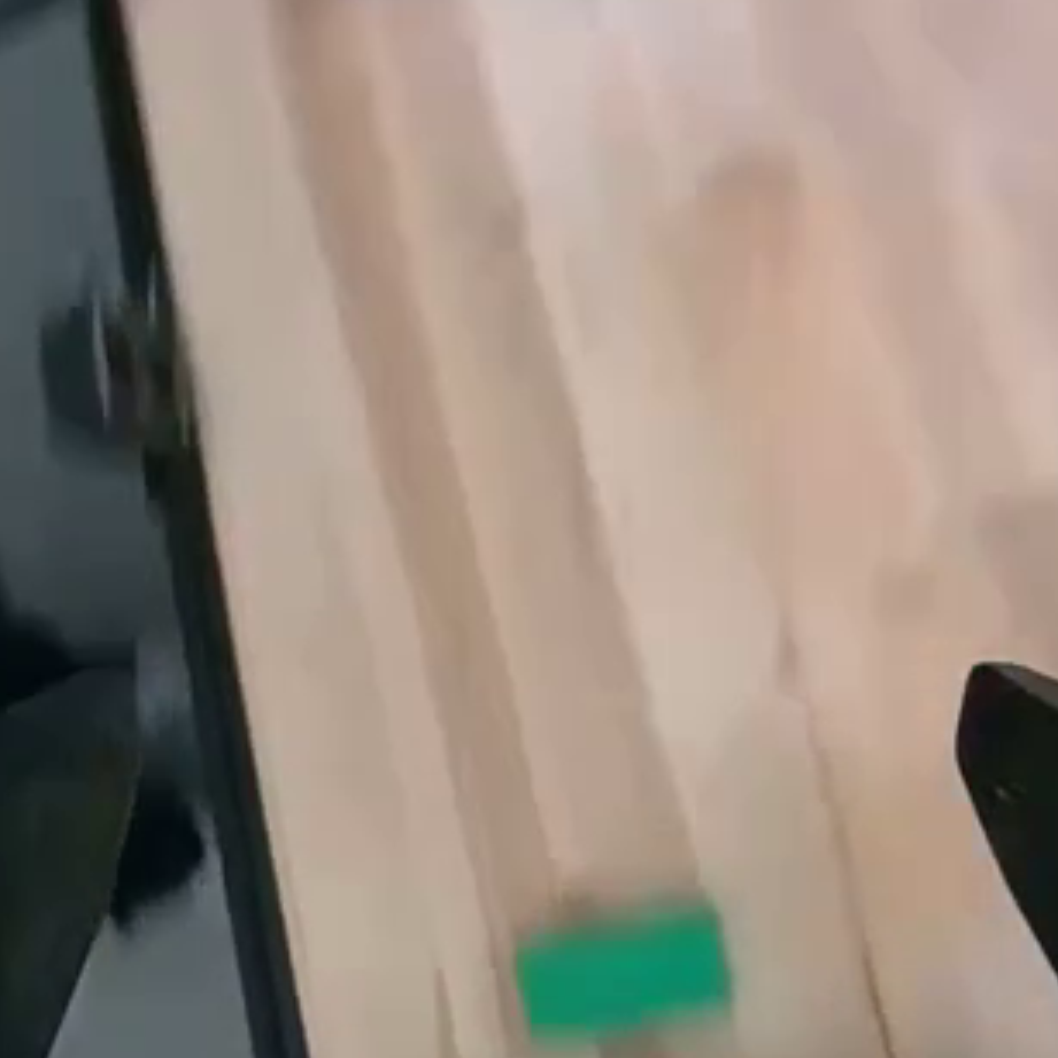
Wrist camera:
Input: Tell me how wide the green block at (x=618, y=973) is. In centimetres, please.
Output: approximately 3.1 cm
Input: Can u tell how long the green block at (x=618, y=973) is
In centimetres, please.
Output: approximately 6.1 cm
Input: How far from the camera would you say the green block at (x=618, y=973) is? In centimetres, please.
Output: approximately 32.6 cm
